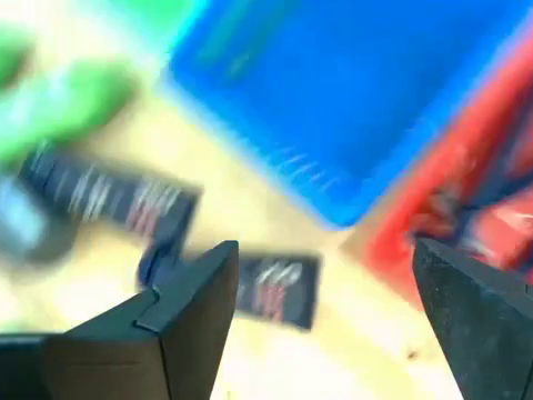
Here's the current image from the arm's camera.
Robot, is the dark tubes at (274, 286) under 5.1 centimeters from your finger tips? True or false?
False.
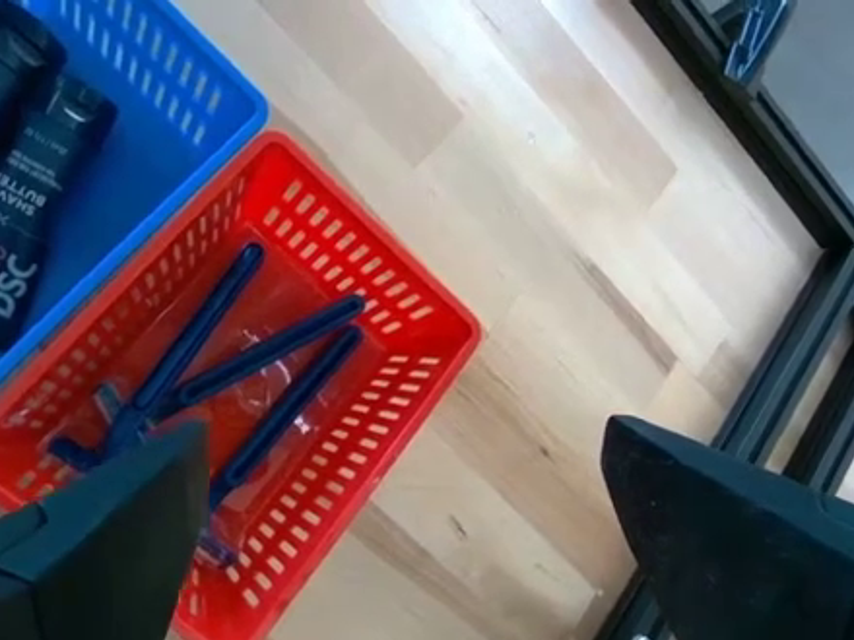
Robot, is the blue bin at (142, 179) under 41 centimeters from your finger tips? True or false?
True.
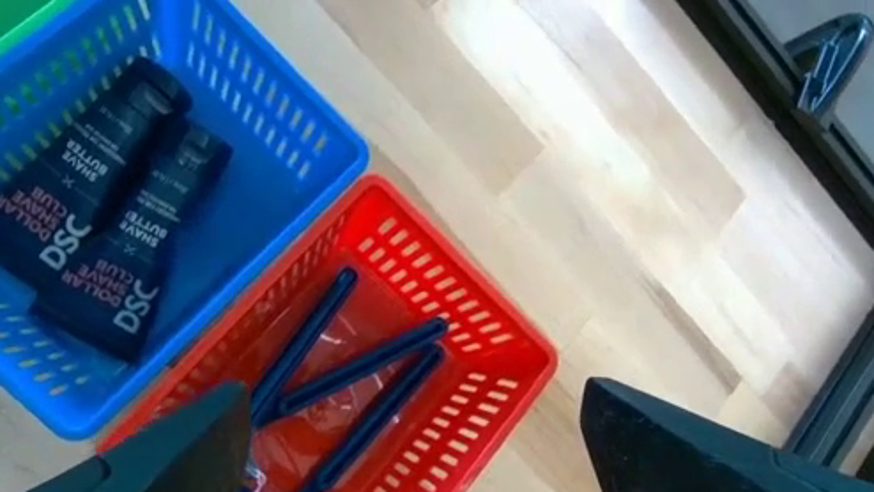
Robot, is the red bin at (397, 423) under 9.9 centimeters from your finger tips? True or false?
False.
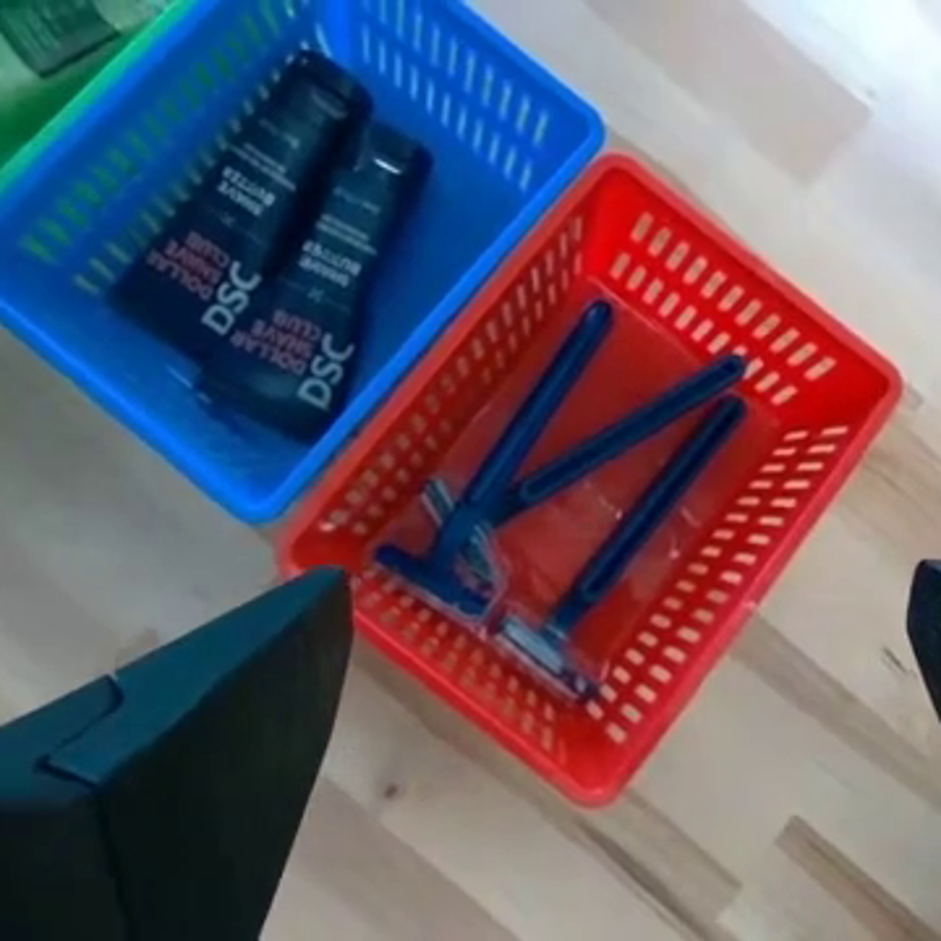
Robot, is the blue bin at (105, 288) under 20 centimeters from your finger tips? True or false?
False.
